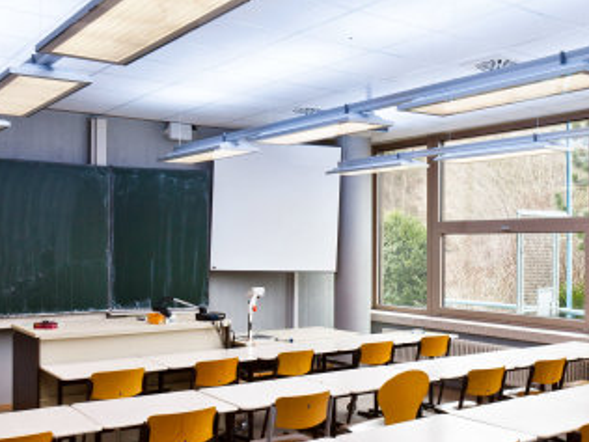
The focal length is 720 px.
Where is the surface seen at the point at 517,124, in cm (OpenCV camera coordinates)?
(243, -105, 758)

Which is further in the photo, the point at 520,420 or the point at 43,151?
the point at 43,151

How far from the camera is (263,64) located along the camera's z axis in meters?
5.85

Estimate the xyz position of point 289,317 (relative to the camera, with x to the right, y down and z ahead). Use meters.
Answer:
(-0.03, 1.25, 9.30)

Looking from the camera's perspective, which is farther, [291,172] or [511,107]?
[291,172]

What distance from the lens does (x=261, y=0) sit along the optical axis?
429cm

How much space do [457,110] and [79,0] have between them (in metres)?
2.54

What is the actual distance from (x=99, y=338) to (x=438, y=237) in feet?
14.8

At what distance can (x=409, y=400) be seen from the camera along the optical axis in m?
4.58

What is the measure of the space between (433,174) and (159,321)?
404cm

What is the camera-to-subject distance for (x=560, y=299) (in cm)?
726

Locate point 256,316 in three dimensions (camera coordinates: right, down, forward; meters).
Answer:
(-0.44, 1.20, 9.14)

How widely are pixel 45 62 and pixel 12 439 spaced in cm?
222

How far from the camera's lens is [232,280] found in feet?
29.7

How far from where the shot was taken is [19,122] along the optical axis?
26.2 ft

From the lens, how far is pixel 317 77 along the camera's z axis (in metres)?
6.20

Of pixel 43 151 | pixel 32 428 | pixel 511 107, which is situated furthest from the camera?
pixel 43 151

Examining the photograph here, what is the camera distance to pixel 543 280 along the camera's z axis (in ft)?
24.5

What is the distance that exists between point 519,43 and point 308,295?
505 centimetres

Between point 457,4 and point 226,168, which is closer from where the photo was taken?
point 457,4

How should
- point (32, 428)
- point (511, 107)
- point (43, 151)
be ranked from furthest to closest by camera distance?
1. point (43, 151)
2. point (511, 107)
3. point (32, 428)

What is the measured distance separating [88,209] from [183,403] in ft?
14.3

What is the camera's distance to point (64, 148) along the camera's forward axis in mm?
8202
